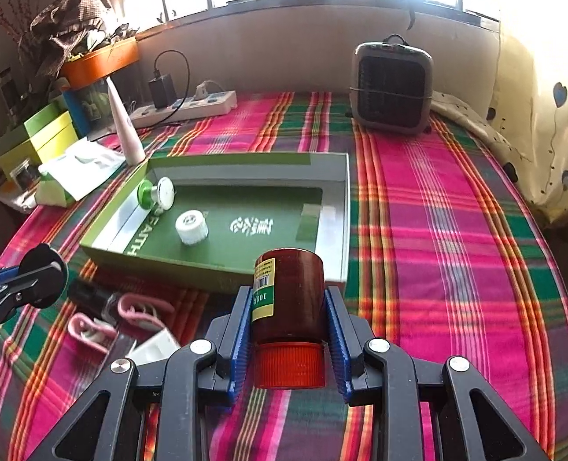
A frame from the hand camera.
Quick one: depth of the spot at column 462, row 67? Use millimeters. 388 mm
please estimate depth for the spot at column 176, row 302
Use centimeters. 20.0 cm
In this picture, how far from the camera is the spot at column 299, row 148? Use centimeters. 34.8 cm
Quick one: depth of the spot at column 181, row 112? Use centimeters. 47.2 cm
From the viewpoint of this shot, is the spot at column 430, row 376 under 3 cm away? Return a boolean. false
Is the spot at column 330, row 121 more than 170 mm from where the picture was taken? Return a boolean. true
